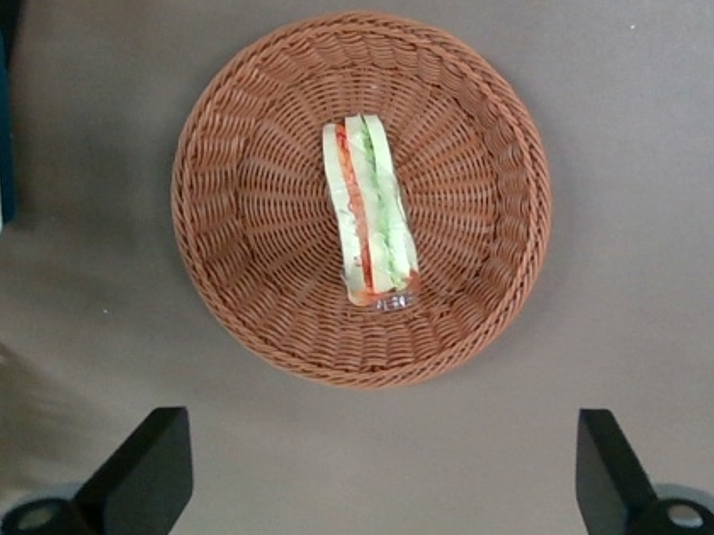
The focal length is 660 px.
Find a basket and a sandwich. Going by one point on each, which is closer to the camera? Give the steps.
Basket: pixel (247, 250), depth ≈ 56.1 cm
Sandwich: pixel (369, 213), depth ≈ 46.9 cm
Compare the depths: 46.9 < 56.1
Closer to the camera: sandwich
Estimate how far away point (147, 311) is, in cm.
58.7
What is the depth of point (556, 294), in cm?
56.8
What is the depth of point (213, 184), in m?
0.54
